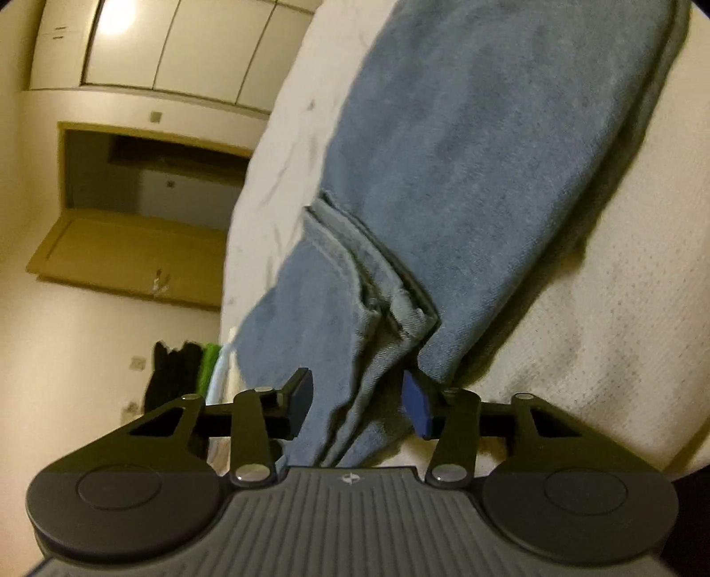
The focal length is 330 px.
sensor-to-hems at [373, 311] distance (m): 0.157
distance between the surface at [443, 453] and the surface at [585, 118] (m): 0.111
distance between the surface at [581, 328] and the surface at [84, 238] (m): 2.619
